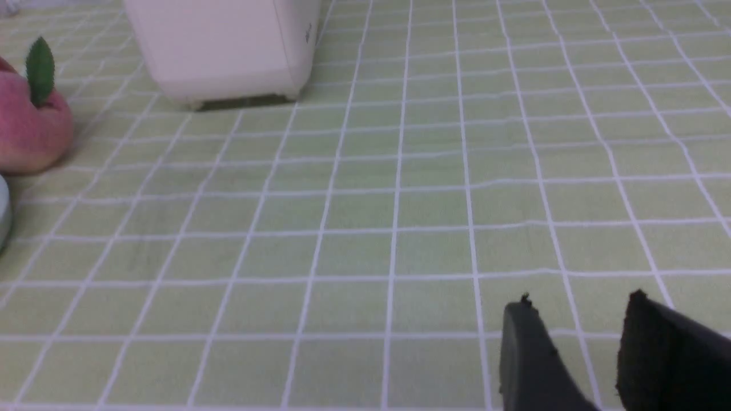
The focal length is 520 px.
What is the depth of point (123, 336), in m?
0.29
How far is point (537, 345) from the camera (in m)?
0.09
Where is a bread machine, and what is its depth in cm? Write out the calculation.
Location: (223, 51)
Edges: (143, 54), (314, 54)
Apparent span = 314 − 143 = 171 px
True span ≈ 13.7 cm
Distance from the camera = focal length × true span ÷ apparent span = 520 × 13.7 ÷ 171 = 41.7 cm
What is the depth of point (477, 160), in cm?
37.1
